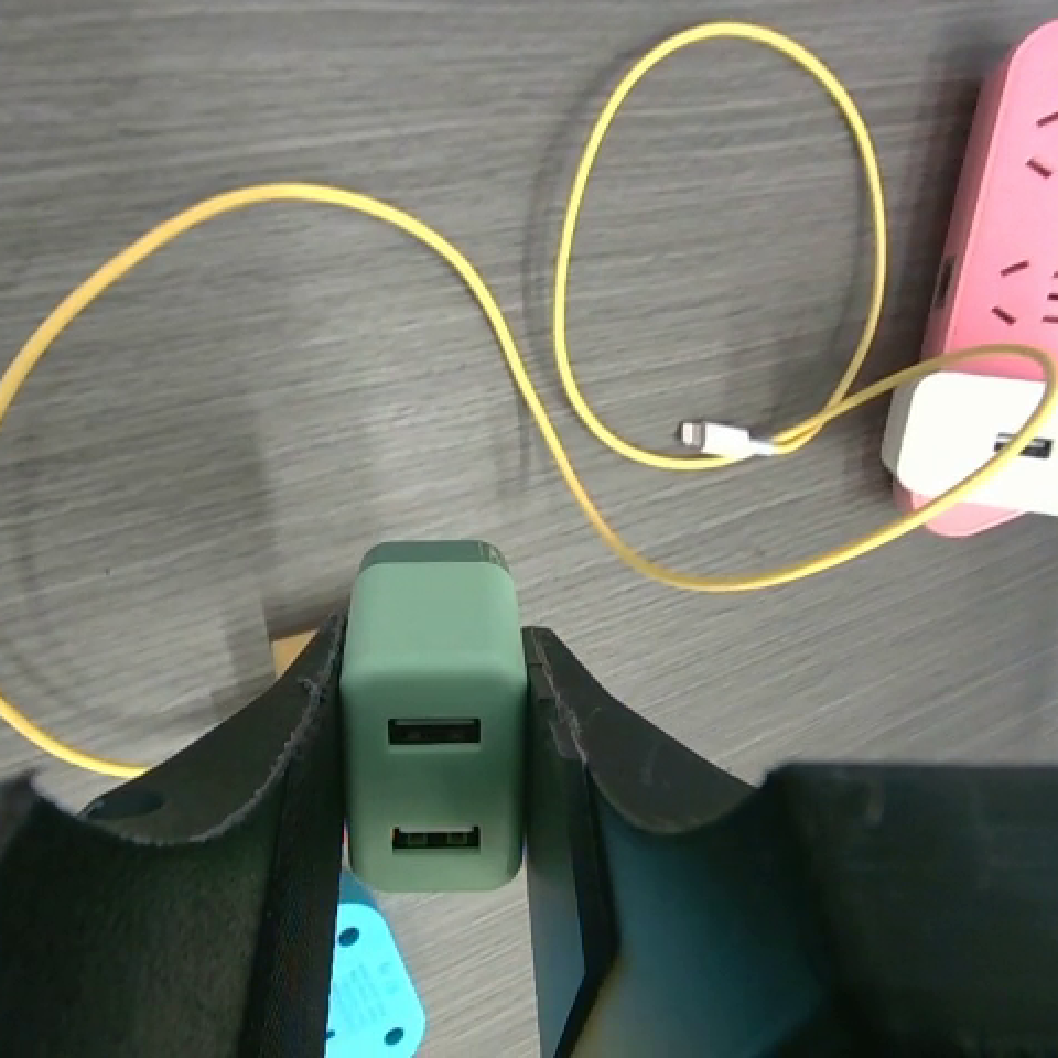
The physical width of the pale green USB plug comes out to 2.5 cm.
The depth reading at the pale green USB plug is 11.7 cm.
